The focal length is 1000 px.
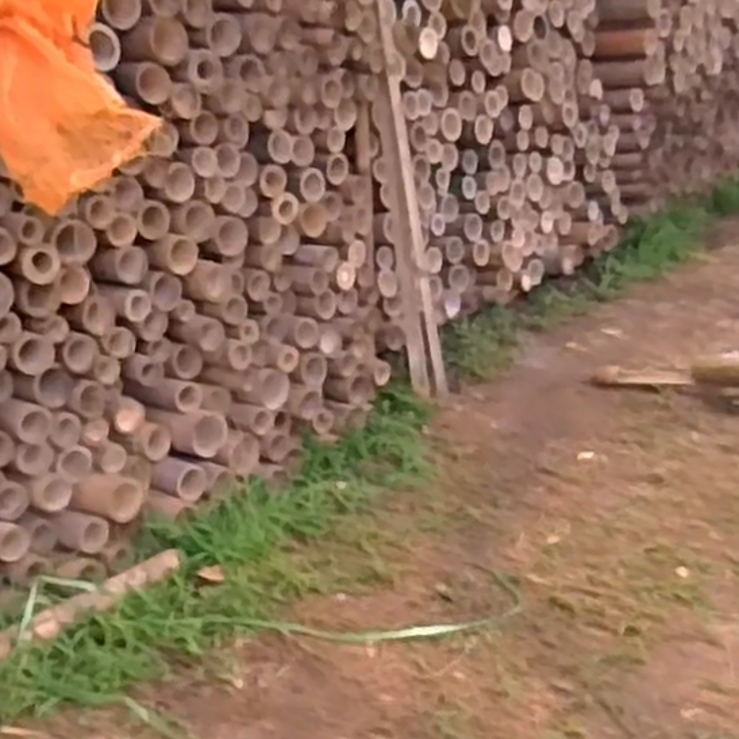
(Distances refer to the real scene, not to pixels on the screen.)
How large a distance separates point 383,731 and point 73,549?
76.5 cm

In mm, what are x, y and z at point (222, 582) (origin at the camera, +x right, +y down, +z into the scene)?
(-260, 378, 1761)

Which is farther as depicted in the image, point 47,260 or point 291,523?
point 291,523

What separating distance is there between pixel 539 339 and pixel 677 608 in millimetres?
1374

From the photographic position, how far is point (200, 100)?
1.943m

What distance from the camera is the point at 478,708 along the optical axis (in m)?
1.393

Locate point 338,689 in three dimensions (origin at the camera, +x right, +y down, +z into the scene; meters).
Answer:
(-0.046, 0.476, 1.468)

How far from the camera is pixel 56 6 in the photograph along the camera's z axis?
1456 mm

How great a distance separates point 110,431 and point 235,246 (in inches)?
18.99

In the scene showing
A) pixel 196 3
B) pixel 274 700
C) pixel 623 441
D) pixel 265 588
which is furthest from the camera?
pixel 623 441

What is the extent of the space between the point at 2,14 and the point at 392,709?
3.650 feet

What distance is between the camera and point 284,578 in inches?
69.78

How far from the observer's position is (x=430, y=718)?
54.33 inches

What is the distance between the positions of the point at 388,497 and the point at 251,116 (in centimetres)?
82.4

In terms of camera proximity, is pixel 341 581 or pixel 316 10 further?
pixel 316 10

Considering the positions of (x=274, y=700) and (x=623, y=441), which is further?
(x=623, y=441)

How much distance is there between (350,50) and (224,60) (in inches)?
14.72

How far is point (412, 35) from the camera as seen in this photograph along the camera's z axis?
97.70 inches

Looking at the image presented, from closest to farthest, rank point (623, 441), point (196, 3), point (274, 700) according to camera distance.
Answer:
point (274, 700), point (196, 3), point (623, 441)

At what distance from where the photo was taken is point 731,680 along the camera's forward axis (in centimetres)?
139.3

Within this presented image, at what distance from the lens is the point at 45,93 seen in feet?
4.876

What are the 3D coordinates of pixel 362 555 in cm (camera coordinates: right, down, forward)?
(-1.2, 34.8, 184.9)

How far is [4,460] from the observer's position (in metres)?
1.805
